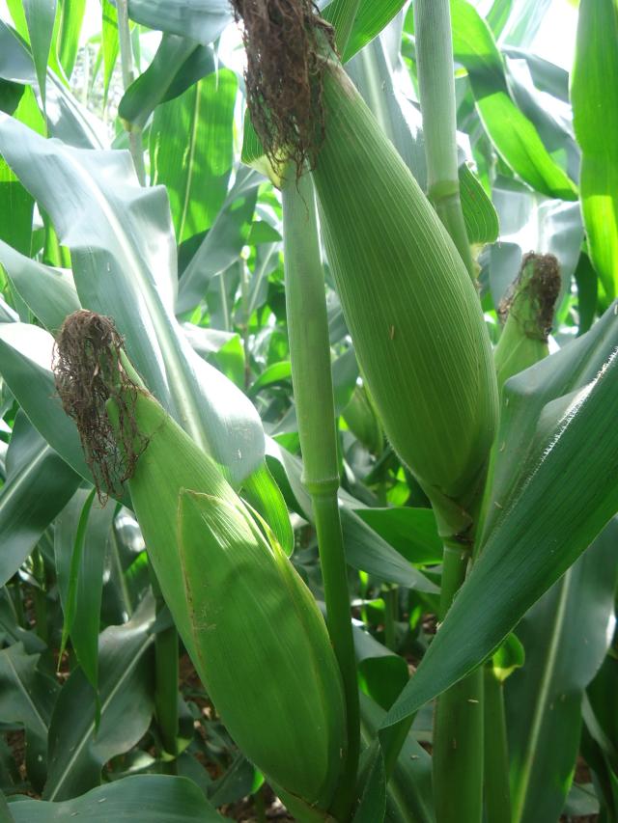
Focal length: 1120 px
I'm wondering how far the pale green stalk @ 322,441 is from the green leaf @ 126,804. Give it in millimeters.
Approximately 222 millimeters.
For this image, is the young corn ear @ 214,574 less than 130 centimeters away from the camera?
yes
